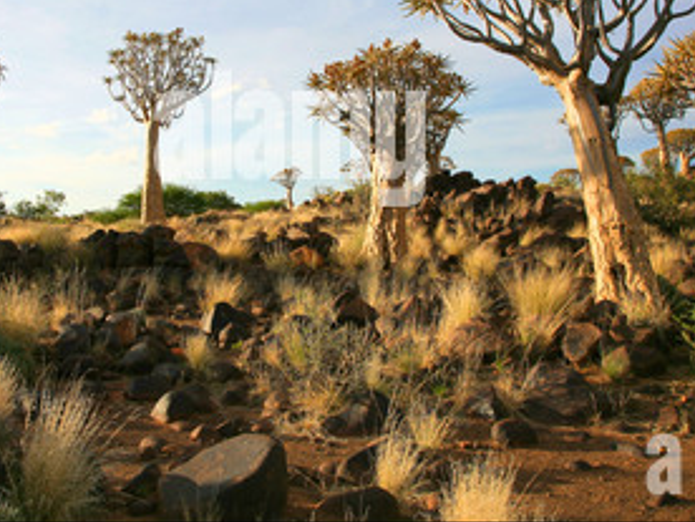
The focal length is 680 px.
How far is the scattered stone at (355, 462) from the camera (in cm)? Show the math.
Edge pixels: (334, 472), (375, 472)
Physical size ~ 26.3 cm
Size in pixels = 375 - 334 = 41 px
Distance = focal length * physical size / size in pixels = 680 * 26.3 / 41 = 436.2 cm
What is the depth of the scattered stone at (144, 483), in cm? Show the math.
Edge pixels: (125, 494), (157, 465)
Physical size ~ 27.0 cm
Size in pixels = sqrt((157 - 125)**2 + (494 - 465)**2) = 43 px
Distance = focal length * physical size / size in pixels = 680 * 27.0 / 43 = 427.0 cm
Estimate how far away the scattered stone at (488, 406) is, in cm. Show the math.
Edge pixels: (463, 407), (506, 407)
Physical size ~ 34.6 cm
Size in pixels = 506 - 463 = 43 px
Distance = focal length * physical size / size in pixels = 680 * 34.6 / 43 = 547.2 cm
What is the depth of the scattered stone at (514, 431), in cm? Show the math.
Edge pixels: (491, 434), (537, 434)
Physical size ~ 35.0 cm
Size in pixels = 537 - 491 = 46 px
Distance = focal length * physical size / size in pixels = 680 * 35.0 / 46 = 517.4 cm
